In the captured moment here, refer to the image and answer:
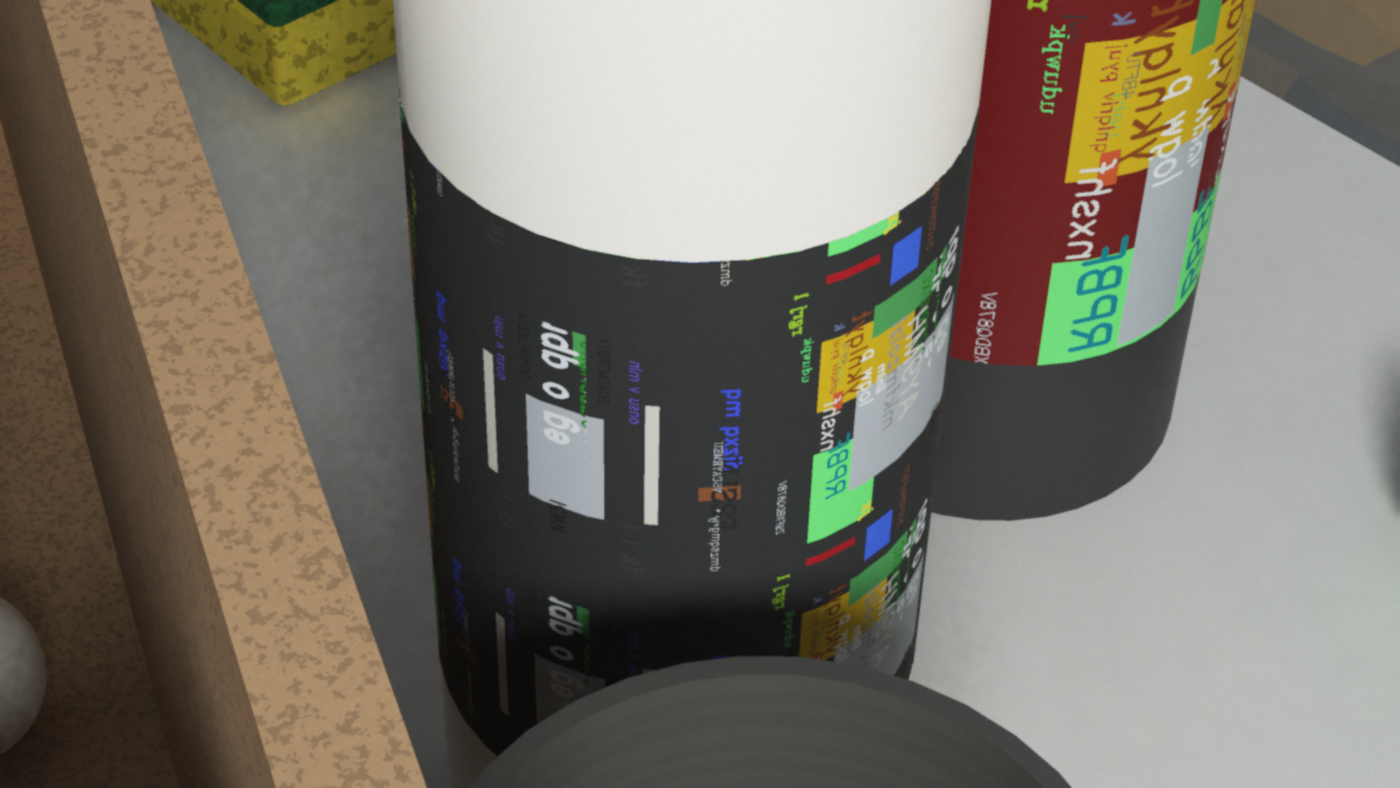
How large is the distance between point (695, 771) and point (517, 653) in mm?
50

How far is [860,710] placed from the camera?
33.4 centimetres

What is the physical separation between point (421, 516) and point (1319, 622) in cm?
16.6

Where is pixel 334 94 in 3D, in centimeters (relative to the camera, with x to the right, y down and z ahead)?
(-8.1, -6.6, 58.8)

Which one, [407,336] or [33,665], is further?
[407,336]

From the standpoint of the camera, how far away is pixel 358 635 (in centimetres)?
25.0

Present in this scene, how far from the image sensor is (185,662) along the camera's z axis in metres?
0.337

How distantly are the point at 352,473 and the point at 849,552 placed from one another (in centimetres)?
16.1

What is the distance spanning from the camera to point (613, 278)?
1.062 feet

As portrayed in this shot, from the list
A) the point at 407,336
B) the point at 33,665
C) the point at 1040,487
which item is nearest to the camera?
the point at 33,665

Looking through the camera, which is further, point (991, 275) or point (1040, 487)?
point (1040, 487)

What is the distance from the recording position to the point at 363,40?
58.7 centimetres

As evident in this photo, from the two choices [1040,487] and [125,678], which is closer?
[125,678]

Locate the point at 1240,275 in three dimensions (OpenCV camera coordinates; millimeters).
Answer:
(112, -25, 550)

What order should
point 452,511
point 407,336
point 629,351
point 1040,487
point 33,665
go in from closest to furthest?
point 629,351, point 452,511, point 33,665, point 1040,487, point 407,336

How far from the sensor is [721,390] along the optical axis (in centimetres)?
33.6

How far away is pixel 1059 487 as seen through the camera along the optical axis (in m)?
0.494

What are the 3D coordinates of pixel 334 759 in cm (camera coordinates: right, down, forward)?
(-3.3, 3.3, 23.9)

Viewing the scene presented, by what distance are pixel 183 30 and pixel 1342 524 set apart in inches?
11.10

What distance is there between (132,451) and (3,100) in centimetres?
20.1

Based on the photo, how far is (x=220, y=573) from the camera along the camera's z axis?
25.5 cm

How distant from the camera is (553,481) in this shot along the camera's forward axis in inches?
13.87

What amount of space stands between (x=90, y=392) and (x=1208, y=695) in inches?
7.87
